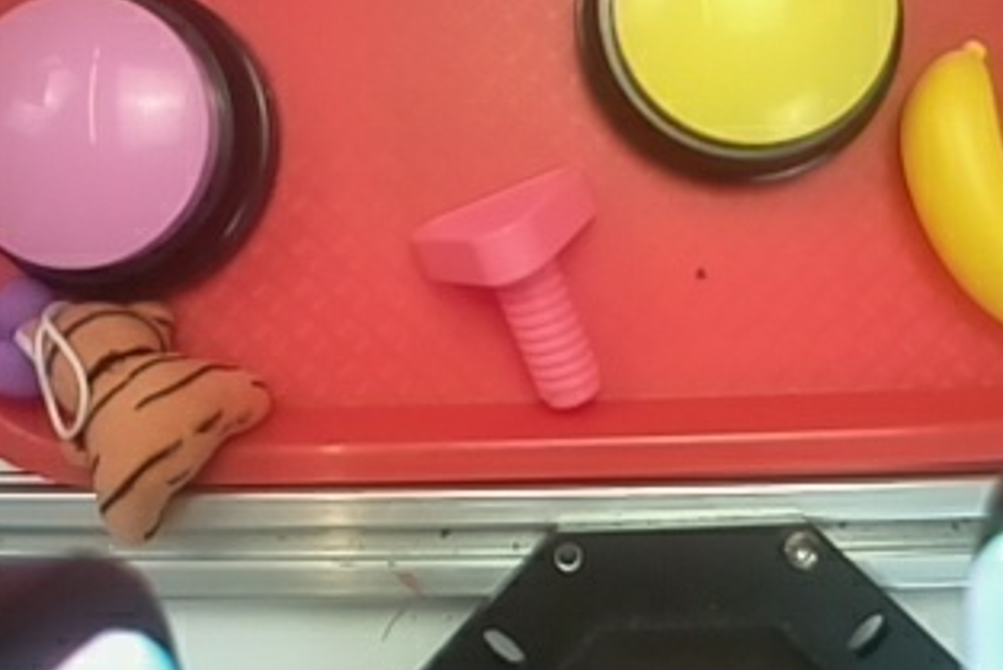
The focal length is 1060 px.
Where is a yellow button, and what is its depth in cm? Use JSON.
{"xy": [748, 14], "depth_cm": 25.9}
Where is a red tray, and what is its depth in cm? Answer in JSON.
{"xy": [325, 370], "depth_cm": 29.1}
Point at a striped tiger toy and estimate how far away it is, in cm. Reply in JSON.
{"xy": [158, 408], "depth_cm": 26.3}
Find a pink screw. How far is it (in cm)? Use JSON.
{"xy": [520, 274], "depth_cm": 26.9}
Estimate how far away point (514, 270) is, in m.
0.269
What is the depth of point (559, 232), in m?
0.277
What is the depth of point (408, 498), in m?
0.289
